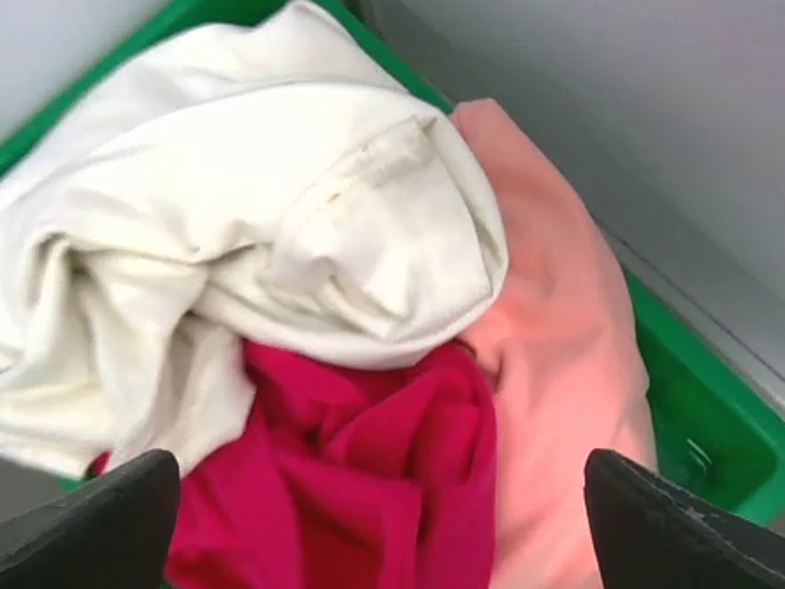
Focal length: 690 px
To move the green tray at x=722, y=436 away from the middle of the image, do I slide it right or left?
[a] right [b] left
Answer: a
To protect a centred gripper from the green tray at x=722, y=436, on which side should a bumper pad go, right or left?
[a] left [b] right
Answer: b
